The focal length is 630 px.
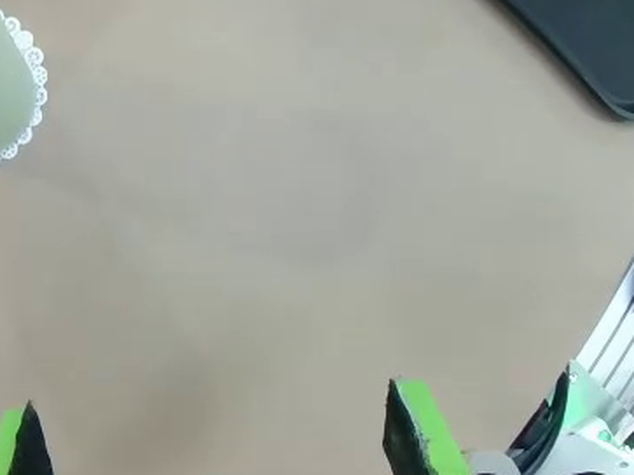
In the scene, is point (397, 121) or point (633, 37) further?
point (633, 37)

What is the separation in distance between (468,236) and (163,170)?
0.19 m

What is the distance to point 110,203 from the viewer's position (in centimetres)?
33.4

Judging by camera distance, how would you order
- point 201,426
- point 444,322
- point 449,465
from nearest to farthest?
1. point 449,465
2. point 201,426
3. point 444,322

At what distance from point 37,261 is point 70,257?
19mm

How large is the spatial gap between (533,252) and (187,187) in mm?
228

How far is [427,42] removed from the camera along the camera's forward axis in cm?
37.8

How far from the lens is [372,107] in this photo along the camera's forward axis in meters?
0.37

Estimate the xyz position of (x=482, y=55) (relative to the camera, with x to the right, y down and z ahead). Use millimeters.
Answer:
(109, -115, 389)

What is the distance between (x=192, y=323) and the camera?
1.151ft

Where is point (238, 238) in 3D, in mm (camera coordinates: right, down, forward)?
(-44, 1, 354)

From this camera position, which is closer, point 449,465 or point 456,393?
point 449,465

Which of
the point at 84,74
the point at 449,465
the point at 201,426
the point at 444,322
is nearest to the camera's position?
the point at 449,465

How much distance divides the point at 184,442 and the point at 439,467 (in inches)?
10.75

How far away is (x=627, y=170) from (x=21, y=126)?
0.40m

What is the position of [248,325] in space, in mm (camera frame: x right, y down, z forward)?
(-38, 51, 360)

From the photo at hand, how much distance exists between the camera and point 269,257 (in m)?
0.36

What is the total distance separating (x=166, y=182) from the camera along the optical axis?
341mm

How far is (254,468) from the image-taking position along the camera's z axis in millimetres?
367

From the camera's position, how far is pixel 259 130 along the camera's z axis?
35.3cm

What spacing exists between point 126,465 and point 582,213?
0.34 metres

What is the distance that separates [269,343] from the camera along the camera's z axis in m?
0.36

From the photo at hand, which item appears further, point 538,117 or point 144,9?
point 538,117
